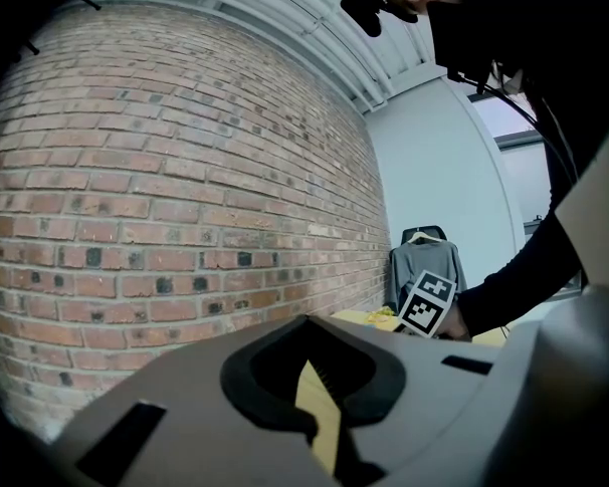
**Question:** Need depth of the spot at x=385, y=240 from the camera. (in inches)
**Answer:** 47.4

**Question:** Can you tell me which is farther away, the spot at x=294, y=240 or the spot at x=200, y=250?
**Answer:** spot at x=294, y=240

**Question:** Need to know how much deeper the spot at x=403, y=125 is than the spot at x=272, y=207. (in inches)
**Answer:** 28.5

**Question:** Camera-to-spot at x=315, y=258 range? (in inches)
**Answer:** 23.5

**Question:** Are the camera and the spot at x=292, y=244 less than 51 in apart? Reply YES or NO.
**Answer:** YES.

